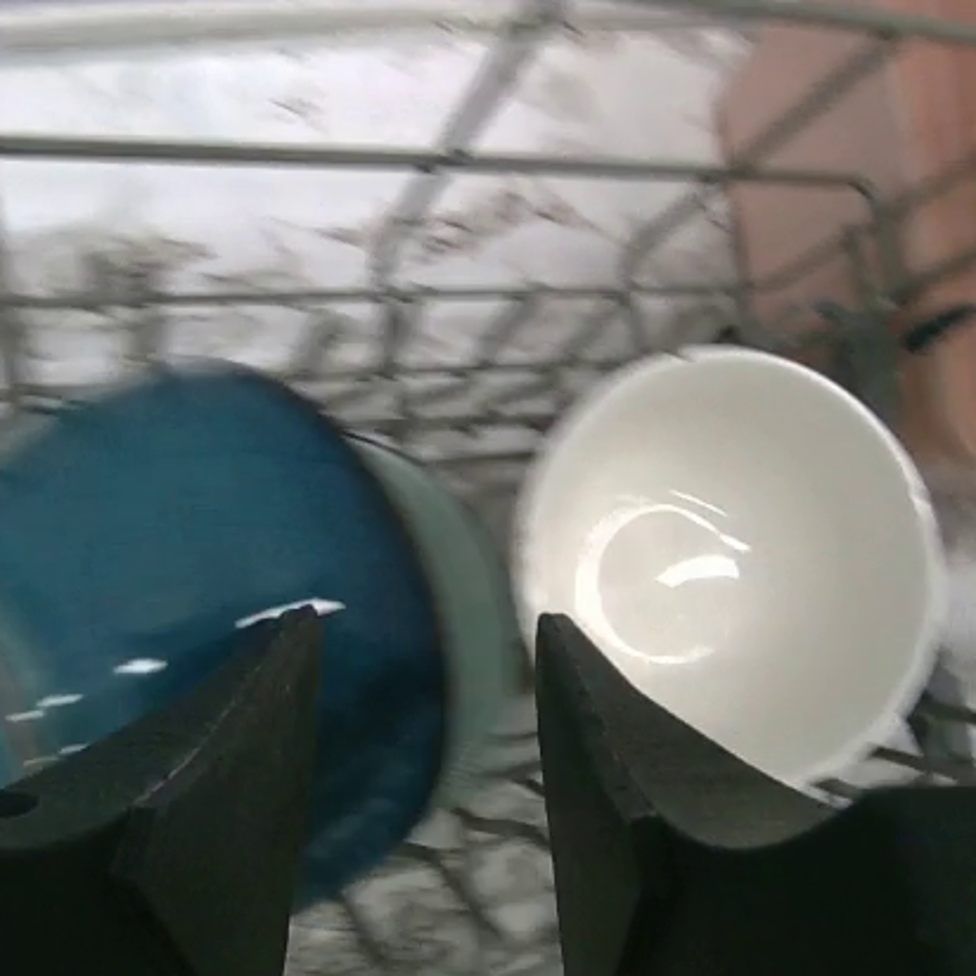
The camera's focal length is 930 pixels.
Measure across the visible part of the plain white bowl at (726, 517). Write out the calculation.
Physical size ≈ 12.0 cm
Edge pixels: (547, 439), (933, 651)
Size in the image = √((933 − 547)² + (651 − 439)²) = 440 px
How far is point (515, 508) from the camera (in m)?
0.338
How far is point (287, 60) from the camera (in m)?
0.338
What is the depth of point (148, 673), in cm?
14.0
